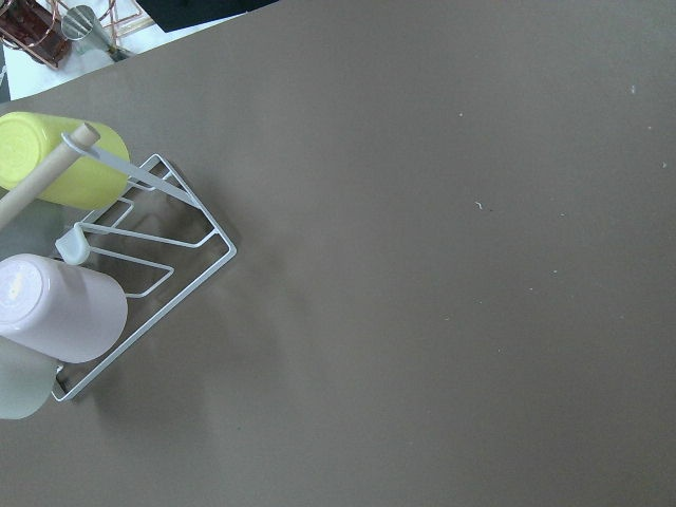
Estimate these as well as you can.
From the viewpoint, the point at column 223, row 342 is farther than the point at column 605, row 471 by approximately 7 centimetres.
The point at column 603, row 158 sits 42 centimetres from the camera.
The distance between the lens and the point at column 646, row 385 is 39 centimetres.
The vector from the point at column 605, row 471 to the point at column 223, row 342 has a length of 34 centimetres.
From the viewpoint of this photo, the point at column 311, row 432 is 44 centimetres away.
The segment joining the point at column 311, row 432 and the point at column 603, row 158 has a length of 35 centimetres.
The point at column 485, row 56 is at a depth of 45 centimetres.
